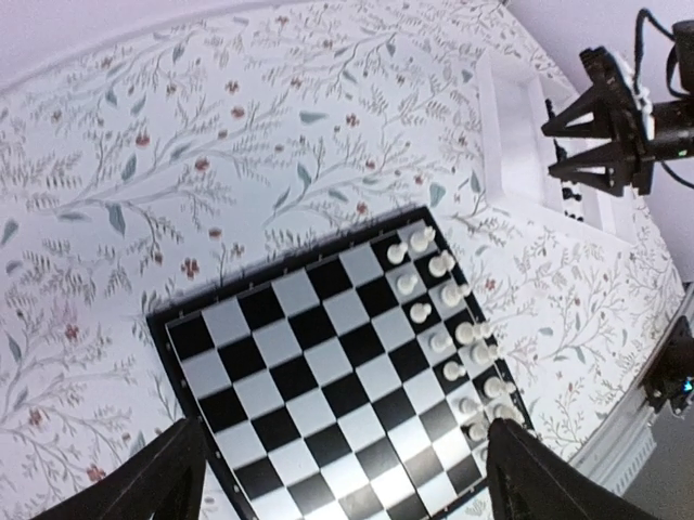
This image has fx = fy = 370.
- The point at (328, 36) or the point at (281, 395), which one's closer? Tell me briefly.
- The point at (281, 395).
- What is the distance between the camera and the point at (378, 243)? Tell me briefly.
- About 33.9 cm from the camera.
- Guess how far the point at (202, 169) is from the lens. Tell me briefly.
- 33.7 cm from the camera.
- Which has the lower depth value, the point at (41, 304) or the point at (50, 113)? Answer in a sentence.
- It looks like the point at (41, 304) is nearer.
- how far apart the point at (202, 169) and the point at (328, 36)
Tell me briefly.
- Roughly 25.9 cm in a straight line.
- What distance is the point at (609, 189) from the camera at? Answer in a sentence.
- It's roughly 28.8 cm from the lens.
